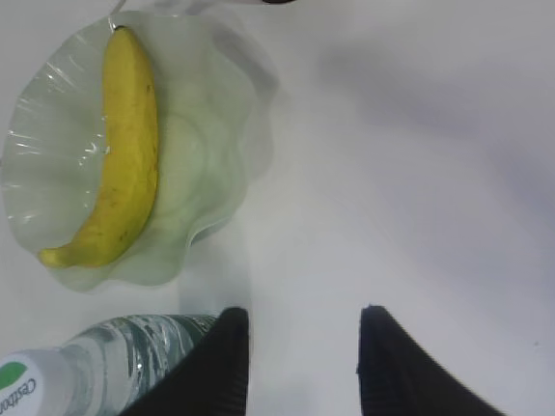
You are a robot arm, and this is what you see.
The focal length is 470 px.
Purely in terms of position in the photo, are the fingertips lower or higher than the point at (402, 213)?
In the photo, the fingertips appear lower than the point at (402, 213).
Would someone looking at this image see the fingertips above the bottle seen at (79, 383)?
Yes.
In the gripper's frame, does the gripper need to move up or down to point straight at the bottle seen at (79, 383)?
In the gripper's own frame, pointing straight at the bottle seen at (79, 383) requires the gripper to move down.
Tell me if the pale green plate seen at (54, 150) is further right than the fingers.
No.
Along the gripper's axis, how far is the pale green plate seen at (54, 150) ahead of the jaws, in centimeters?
29.0 centimeters forward.
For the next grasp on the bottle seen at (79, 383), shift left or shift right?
Pretty sure it's left.
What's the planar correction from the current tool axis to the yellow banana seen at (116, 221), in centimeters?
It's 13.4 centimeters left and 5.7 centimeters down in the gripper's frame.
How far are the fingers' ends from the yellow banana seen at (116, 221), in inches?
It measures 10.5 inches.
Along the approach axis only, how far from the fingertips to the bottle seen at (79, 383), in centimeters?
Close to 6.5 centimeters.
